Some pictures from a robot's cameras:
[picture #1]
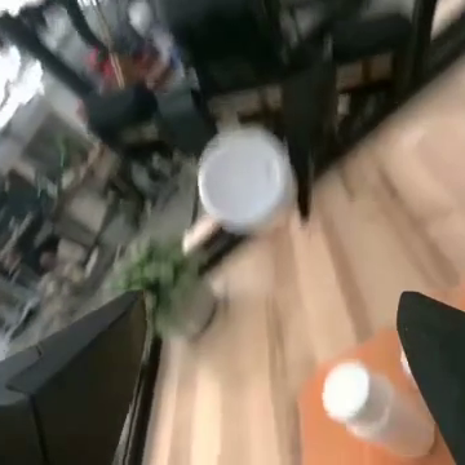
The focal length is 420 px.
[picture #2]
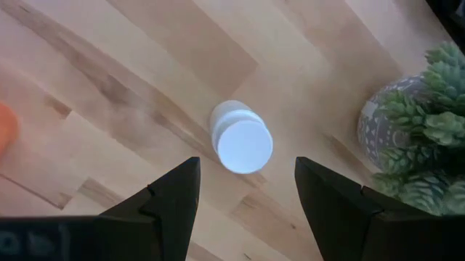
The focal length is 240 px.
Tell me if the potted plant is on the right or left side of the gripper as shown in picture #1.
Left.
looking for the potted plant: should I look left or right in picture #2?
Right.
